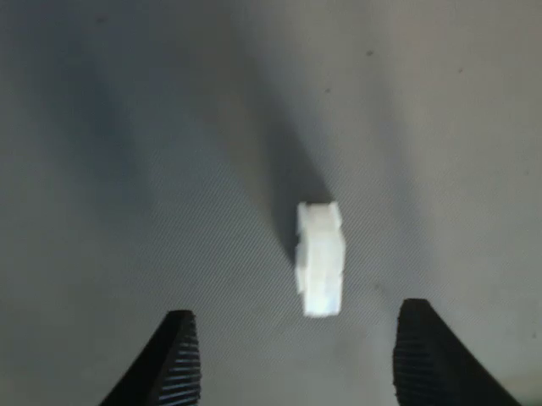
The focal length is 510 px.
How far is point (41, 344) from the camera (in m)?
0.175
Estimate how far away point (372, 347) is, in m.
0.181
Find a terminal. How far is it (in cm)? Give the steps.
Pixel: (320, 260)
Endpoints: (320, 203), (320, 317)
Size in the image = 317 - 203 = 114 px
Real size ≈ 3.3 cm
Distance = focal length * real size / size in the image = 510 * 3.3 / 114 = 14.8 cm
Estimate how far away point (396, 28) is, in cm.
13.7
